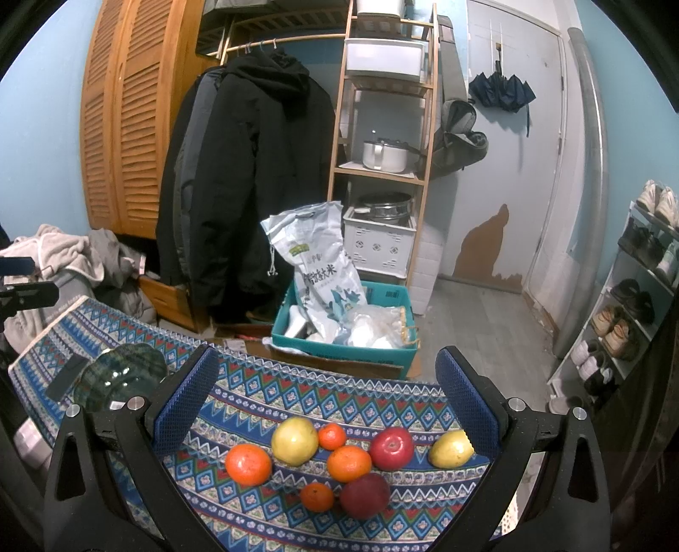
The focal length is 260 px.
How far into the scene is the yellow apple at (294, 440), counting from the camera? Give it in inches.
The camera is 12.4 inches from the yellow apple at (294, 440).
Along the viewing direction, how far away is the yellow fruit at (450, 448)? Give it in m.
The yellow fruit at (450, 448) sits about 0.299 meters away.
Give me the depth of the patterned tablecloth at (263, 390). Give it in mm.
It's 436 millimeters away.
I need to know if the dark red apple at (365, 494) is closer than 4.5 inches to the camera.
No
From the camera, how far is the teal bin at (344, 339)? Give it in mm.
Estimated at 629 millimeters.
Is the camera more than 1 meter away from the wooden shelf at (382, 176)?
No
